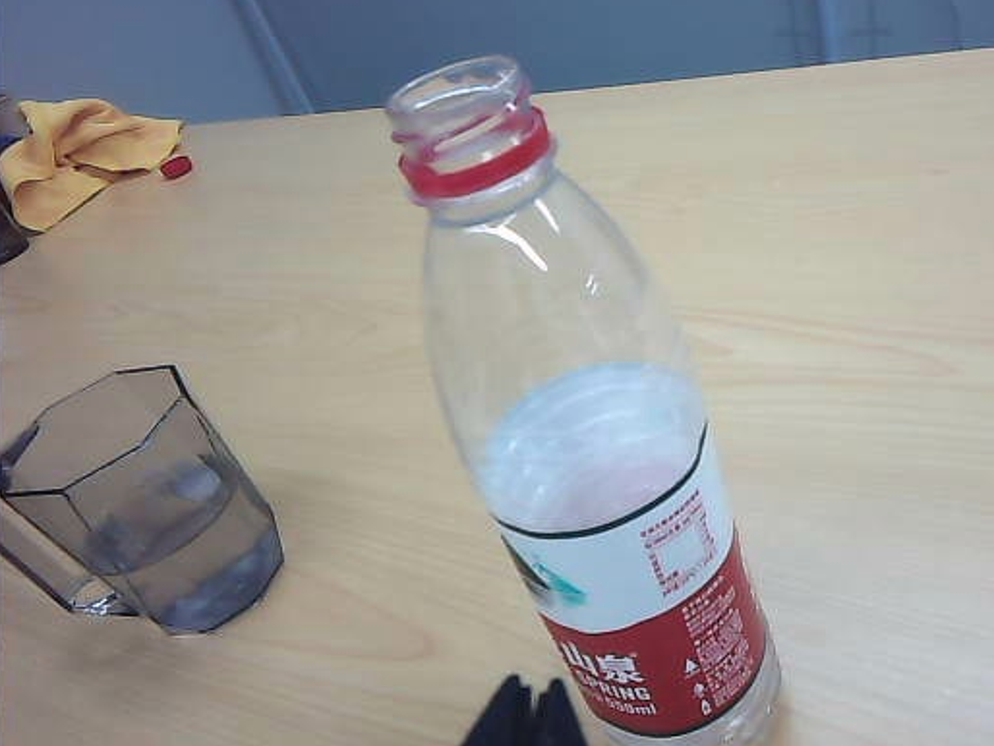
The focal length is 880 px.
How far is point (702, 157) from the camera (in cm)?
64.7
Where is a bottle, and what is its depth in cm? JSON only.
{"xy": [583, 435], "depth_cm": 19.9}
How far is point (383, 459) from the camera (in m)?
0.465
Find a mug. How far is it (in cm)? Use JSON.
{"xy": [155, 503], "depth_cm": 35.3}
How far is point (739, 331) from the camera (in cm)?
46.8
